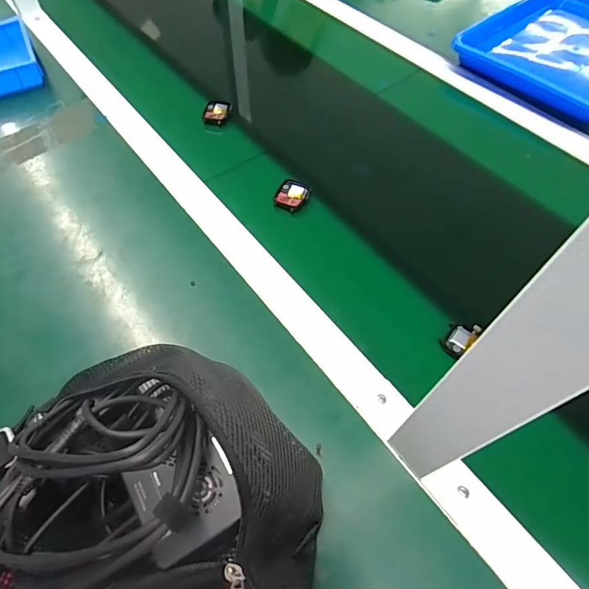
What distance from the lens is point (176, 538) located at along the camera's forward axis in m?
0.23

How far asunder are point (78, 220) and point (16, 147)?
0.610ft

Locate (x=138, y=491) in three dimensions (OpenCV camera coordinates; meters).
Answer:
(-0.096, 0.121, 0.239)

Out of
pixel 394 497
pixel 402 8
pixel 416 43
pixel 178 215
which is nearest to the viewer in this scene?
pixel 394 497

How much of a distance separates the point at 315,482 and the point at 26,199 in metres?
0.49

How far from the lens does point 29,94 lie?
62.1 centimetres

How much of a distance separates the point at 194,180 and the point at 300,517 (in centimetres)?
40.9

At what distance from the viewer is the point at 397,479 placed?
1.122ft

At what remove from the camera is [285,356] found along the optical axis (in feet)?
1.29

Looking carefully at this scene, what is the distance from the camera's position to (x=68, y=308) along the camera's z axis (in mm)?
416

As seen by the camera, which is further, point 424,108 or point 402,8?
point 402,8

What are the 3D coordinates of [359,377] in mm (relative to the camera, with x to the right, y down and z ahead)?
(60, 78, 384)

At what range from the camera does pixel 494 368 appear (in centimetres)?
20.0

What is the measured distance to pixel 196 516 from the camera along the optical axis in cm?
23.3

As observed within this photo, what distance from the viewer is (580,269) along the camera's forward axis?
14.0 centimetres

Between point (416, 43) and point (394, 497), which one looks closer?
point (394, 497)

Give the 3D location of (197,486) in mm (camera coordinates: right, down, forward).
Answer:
(-60, 119, 242)

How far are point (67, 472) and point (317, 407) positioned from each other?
0.699 feet

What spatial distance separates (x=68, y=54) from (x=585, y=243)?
81.1cm

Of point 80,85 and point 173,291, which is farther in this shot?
point 80,85

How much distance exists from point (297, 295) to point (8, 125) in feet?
1.66

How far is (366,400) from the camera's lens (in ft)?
1.22

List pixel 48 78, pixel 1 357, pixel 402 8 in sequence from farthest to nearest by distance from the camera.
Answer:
1. pixel 402 8
2. pixel 48 78
3. pixel 1 357
